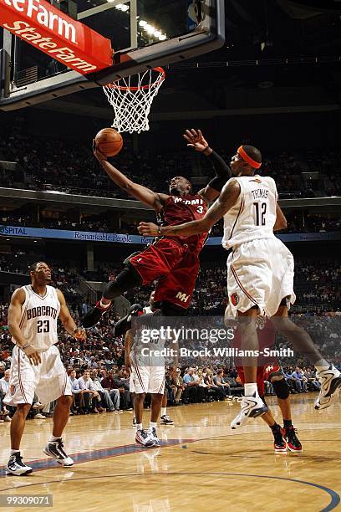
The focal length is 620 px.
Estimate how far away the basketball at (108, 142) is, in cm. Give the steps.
Edges: (108, 127), (108, 157)
True span ≈ 27.9 cm
Span in pixels = 157 - 127 = 30 px
Distance = focal length * true span / span in pixels = 620 * 27.9 / 30 = 576.6 cm
